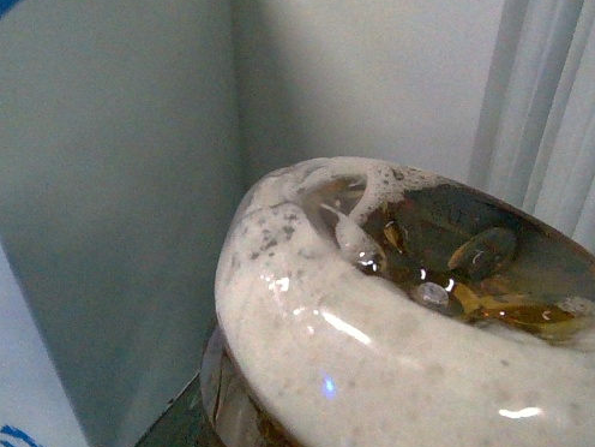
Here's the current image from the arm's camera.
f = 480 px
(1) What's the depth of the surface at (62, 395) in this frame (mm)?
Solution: 352 millimeters.
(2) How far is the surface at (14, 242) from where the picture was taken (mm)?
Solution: 291 millimeters.
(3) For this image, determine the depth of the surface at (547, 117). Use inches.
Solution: 22.2 inches.
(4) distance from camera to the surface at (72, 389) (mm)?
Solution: 358 millimeters.
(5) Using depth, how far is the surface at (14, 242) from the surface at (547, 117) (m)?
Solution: 0.559 meters.
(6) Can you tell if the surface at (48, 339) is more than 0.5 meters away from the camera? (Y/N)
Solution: N.
